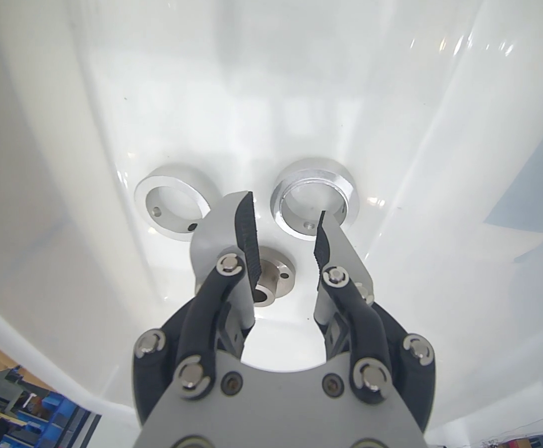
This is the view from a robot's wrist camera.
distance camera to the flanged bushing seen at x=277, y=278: 7.1 in
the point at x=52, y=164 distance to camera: 6.2 in
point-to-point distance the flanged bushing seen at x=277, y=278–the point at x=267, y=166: 3.4 in
